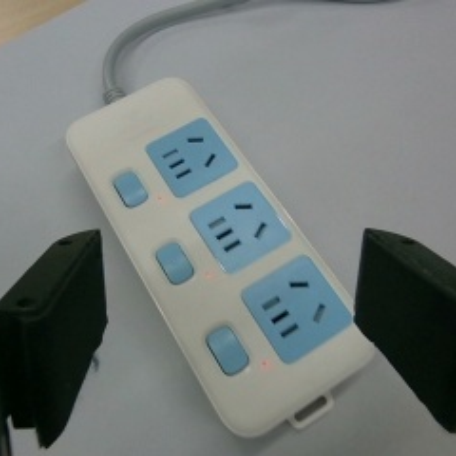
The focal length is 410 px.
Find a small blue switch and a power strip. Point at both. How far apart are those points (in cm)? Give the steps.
Small blue switch: at (223, 342), depth ≈ 16.4 cm
Power strip: at (247, 293), depth ≈ 17.1 cm
Difference in the image plane ≈ 2.1 cm
Depth difference = 17.1 - 16.4 = 0.7 cm
Distance = √(difference in the image plane² + depth difference²) = √(2.1² + 0.7²) = 2.2 cm
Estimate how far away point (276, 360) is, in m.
0.161
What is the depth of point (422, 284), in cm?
7.8
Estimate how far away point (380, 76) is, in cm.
25.4
